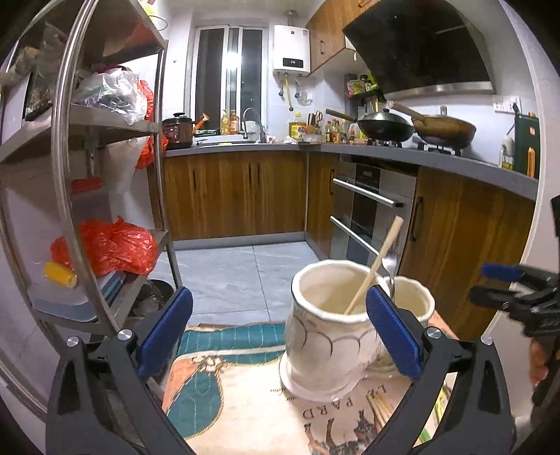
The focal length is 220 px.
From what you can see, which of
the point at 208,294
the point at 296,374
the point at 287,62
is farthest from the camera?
the point at 287,62

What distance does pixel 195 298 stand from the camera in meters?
1.121

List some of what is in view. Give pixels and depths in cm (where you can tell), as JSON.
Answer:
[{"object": "wooden chopstick", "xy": [374, 264], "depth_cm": 18.0}, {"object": "loose chopsticks", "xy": [381, 408]}, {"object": "scalloped vase", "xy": [325, 336], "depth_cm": 14.8}]

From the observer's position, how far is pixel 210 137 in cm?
183.8

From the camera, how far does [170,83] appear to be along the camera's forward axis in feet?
4.742

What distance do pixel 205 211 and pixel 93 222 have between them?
3.527 ft

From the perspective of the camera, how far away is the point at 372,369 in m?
0.196

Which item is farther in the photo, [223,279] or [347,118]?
[223,279]

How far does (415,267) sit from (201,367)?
0.677 metres

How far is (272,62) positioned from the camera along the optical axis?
1.603 meters

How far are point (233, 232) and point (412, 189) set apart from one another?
132.5 centimetres

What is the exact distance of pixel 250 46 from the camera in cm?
166.7

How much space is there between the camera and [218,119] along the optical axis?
190.9 cm

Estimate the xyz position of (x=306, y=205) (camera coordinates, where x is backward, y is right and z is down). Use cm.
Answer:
(-169.1, 22.9, -18.9)

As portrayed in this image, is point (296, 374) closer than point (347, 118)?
Yes

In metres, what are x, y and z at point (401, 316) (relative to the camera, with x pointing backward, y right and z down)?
(-0.077, 0.054, 0.038)

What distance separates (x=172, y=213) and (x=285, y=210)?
87.5 centimetres

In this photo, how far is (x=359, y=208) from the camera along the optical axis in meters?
0.944
